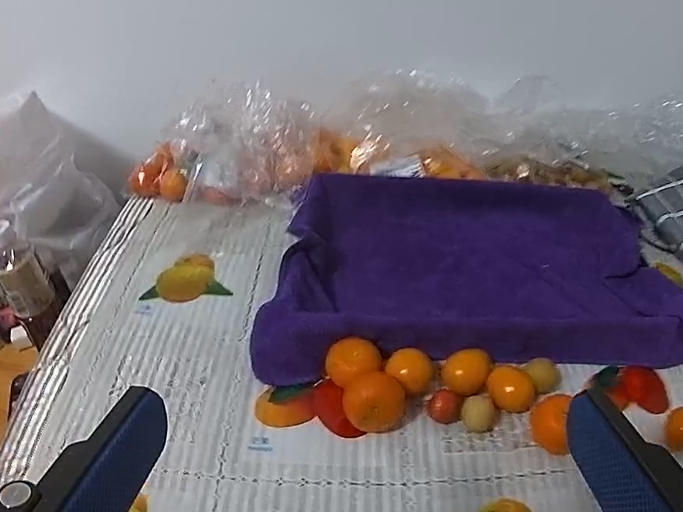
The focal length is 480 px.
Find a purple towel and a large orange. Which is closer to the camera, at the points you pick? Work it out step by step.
Purple towel: pixel (442, 267), depth: about 43.9 cm
Large orange: pixel (372, 401), depth: about 29.8 cm
Comparison: 29.8 < 43.9
Closer: large orange
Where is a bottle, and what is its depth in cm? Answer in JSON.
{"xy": [16, 267], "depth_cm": 42.8}
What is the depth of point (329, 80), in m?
0.574
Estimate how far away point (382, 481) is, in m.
0.284
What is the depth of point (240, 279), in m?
0.426
